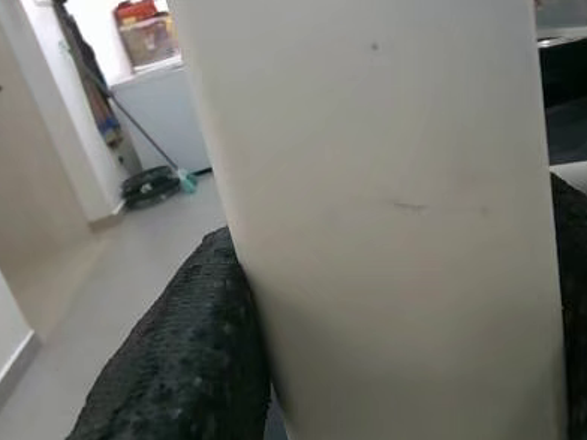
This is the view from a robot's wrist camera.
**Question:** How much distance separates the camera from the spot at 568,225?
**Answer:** 7.3 cm

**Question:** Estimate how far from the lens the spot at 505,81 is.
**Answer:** 6.3 cm

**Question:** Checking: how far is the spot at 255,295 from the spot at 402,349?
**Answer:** 1.9 cm

